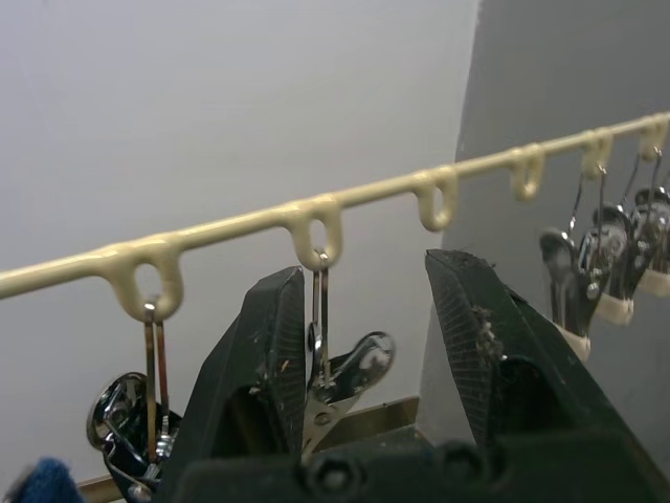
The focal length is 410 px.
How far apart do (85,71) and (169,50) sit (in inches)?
4.31

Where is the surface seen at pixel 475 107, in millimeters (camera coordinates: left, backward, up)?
(-250, -735, 258)

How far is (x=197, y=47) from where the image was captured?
0.569m

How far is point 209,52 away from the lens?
57.8 cm

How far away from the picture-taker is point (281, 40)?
605 mm

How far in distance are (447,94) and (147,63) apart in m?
0.495

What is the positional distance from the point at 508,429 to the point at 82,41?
642 mm

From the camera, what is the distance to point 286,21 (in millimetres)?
593

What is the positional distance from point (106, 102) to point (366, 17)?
0.400 metres

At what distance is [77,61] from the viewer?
0.528 metres

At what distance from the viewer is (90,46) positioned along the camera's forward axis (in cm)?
52.5

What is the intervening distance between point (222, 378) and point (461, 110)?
0.790 m

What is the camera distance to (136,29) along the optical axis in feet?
1.748

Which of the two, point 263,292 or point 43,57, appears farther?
point 43,57

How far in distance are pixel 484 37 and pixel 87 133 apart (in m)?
0.642

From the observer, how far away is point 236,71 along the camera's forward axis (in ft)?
1.970

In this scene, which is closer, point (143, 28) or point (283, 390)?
point (283, 390)

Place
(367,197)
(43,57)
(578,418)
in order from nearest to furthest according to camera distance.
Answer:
(578,418)
(367,197)
(43,57)

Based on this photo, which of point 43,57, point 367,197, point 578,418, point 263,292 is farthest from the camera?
point 43,57

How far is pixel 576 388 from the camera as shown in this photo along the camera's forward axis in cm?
6.3

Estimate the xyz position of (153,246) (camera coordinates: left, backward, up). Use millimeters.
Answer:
(43, -97, 1)

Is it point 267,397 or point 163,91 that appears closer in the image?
point 267,397

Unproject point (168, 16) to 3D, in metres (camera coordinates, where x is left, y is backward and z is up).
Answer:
(0.219, -0.539, 0.310)
